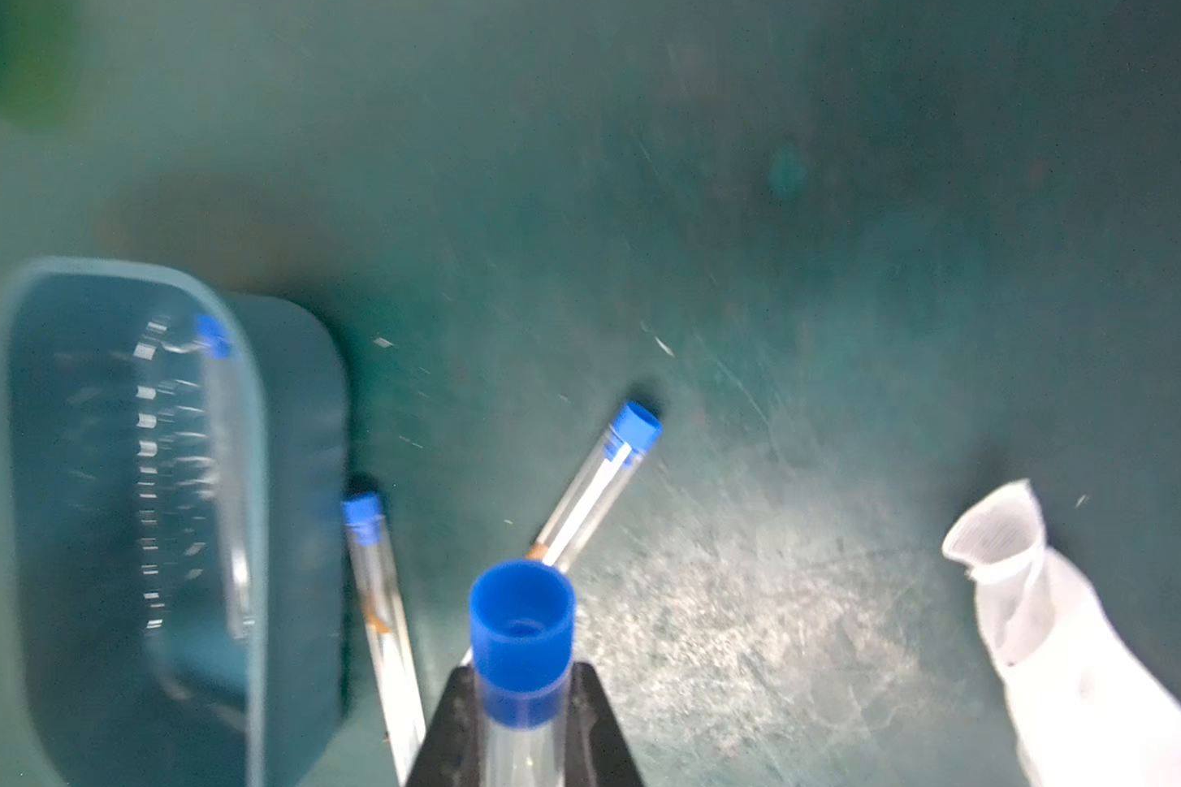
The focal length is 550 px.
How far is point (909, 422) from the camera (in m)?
0.18
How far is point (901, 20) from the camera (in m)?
0.17
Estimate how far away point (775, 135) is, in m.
0.18
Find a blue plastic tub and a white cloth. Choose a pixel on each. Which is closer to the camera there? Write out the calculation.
Blue plastic tub: pixel (168, 394), depth ≈ 30.4 cm
White cloth: pixel (1116, 753), depth ≈ 15.0 cm
Compare the depths: 15.0 < 30.4
Closer to the camera: white cloth
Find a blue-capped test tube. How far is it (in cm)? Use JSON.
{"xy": [363, 509], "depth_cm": 25.1}
